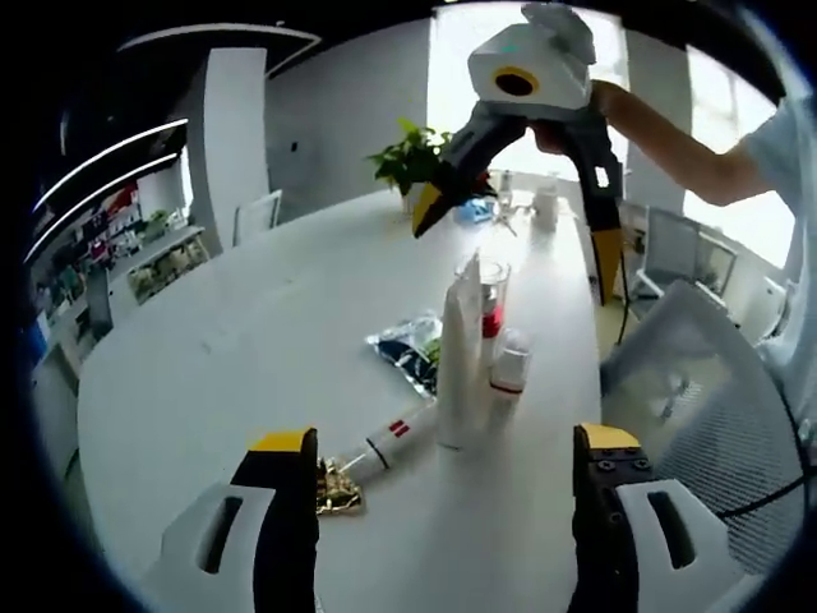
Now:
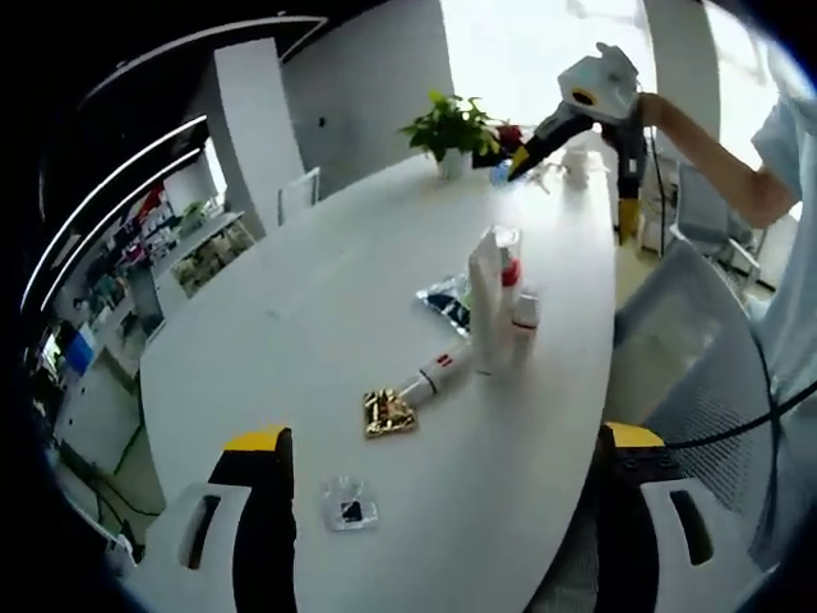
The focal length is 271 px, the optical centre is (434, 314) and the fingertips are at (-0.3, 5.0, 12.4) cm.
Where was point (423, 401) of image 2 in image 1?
[371, 478]
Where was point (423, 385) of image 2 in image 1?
[370, 458]
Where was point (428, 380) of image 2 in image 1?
[377, 453]
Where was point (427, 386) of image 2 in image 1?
[375, 460]
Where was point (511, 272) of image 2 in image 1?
[492, 319]
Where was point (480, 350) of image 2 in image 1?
[448, 411]
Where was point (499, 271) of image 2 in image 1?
[480, 316]
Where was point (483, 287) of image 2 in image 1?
[460, 335]
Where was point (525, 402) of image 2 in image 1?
[503, 477]
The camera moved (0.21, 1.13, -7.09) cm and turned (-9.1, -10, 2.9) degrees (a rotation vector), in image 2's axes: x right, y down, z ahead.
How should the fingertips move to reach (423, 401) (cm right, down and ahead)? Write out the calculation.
Same point in image 1: (371, 478)
Lens distortion: too large to triangulate
Depth by eye ≈ 31.4 cm
Right of the camera ≈ -1.4 cm
Down from the camera ≈ 10.5 cm
From the fingertips = (right, down, depth) - fingertips = (-1.4, 10.5, 31.4) - (-0.3, 5.0, 12.4) = (-1.1, 5.5, 19.0) cm
Would the fingertips close on that exact spot? no
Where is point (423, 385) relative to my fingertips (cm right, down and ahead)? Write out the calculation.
Same point in image 1: (370, 458)
Lens distortion: too large to triangulate
Depth by eye ≈ 30.5 cm
Right of the camera ≈ -1.4 cm
Down from the camera ≈ 8.2 cm
From the fingertips = (right, down, depth) - fingertips = (-1.4, 8.2, 30.5) - (-0.3, 5.0, 12.4) = (-1.1, 3.2, 18.1) cm
Would the fingertips close on that exact spot? no
